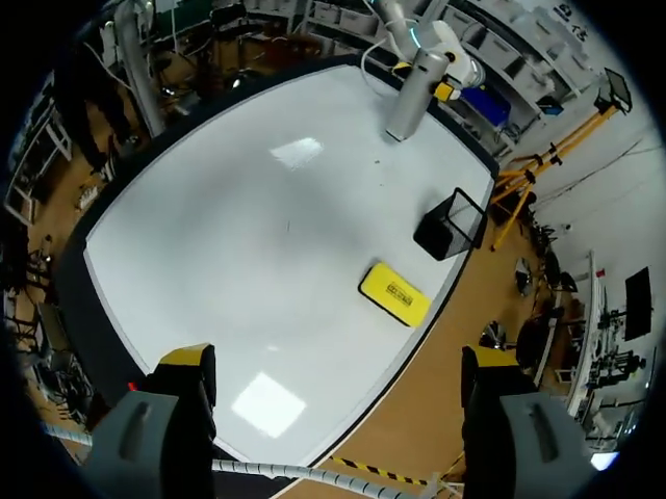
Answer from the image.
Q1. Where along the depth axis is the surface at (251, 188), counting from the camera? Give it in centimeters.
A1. It's roughly 32.7 centimeters from the lens.

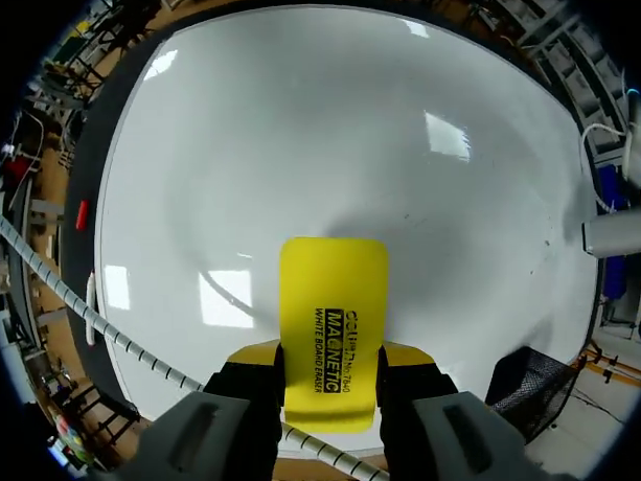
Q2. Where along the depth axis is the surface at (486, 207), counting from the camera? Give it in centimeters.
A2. It's roughly 16.9 centimeters from the lens.

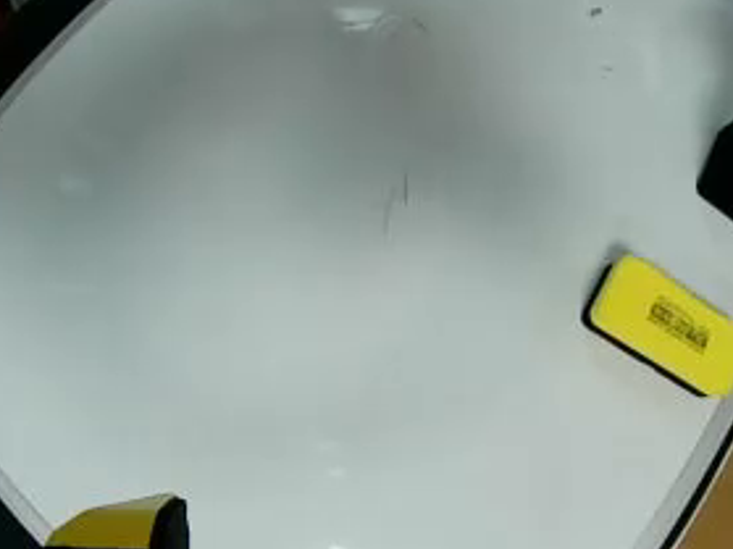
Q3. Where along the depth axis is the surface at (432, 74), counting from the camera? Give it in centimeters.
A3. It's roughly 36.7 centimeters from the lens.

